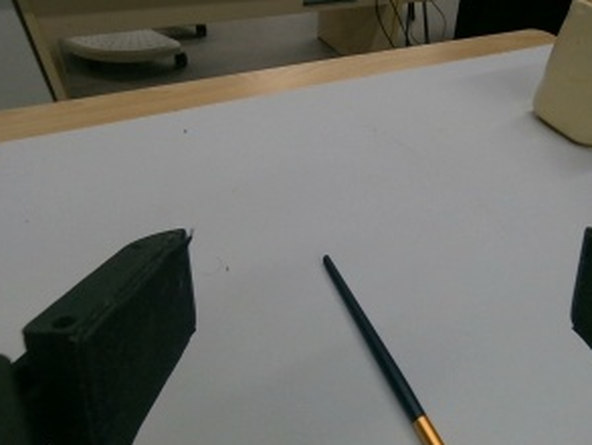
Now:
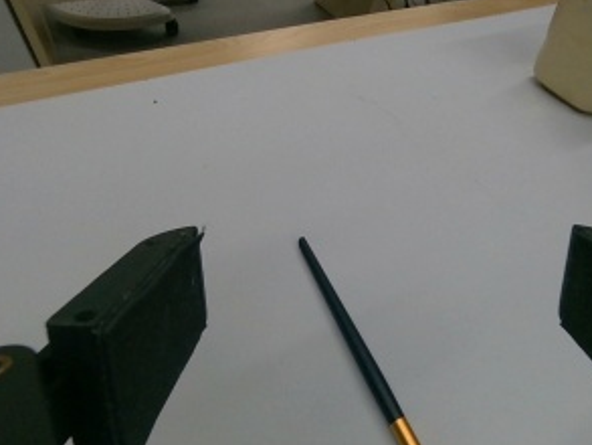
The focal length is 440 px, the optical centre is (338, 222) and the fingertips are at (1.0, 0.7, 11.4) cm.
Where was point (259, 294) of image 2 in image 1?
[287, 307]
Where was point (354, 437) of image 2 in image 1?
[380, 435]
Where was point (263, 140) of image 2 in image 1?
[285, 167]
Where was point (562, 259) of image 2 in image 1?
[574, 264]
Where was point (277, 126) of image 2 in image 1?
[298, 155]
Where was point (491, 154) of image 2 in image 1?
[497, 182]
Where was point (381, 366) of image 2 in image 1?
[403, 370]
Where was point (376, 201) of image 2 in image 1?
[391, 223]
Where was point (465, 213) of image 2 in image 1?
[475, 234]
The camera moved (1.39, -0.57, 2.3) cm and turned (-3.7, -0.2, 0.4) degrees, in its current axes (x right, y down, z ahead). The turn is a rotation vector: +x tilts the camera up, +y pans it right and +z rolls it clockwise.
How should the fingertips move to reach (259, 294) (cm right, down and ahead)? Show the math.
Same point in image 1: (287, 307)
Lens distortion: small
Without the rotation = (287, 307) rotated by (3.7, 0.2, -0.4) degrees = (290, 278)
Disparity in x = 290 - 259 = 31 px
Pixels from centre = 290 - 338 = -48 px
Depth = (focal length × move right - pixels from centre × move ahead) / disparity = (440 × 1.39 - (-48) × 2.3) / 31 = (611.6 - (-110.4)) / 31 = 722 / 31 = 23.3 cm
Right of the camera = (x - centre x) × depth / focal length = (259 - 338) × 23.3 / 440 = -4.2 cm
Down from the camera = (y - centre y) × depth / focal length = (294 - 222) × 23.3 / 440 = 3.8 cm
From the fingertips = (right, down, depth) - fingertips = (-4.2, 3.8, 23.3) - (1.0, 0.7, 11.4) = (-5.2, 3.1, 11.9) cm
If I closed now, would that point be between the fingertips? no
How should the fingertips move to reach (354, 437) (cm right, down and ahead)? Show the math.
Same point in image 1: (380, 435)
Lens distortion: small
Without the rotation = (380, 435) rotated by (3.7, 0.2, -0.4) degrees = (382, 401)
Disparity in y = 401 - 437 = -36 px
Pixels from centre = 401 - 222 = 179 px
Depth = (focal length × move down - pixels from centre × move ahead) / disparity = (440 × (-0.57) - 179 × 2.3) / (-36) = (-250.8 - 411.7) / (-36) = -662.5 / (-36) = 18.4 cm
Right of the camera = (x - centre x) × depth / focal length = (354 - 338) × 18.4 / 440 = 0.7 cm
Down from the camera = (y - centre y) × depth / focal length = (437 - 222) × 18.4 / 440 = 9.0 cm
From the fingertips = (right, down, depth) - fingertips = (0.7, 9.0, 18.4) - (1.0, 0.7, 11.4) = (-0.3, 8.3, 7.0) cm
If I closed now, would that point be between the fingertips? no
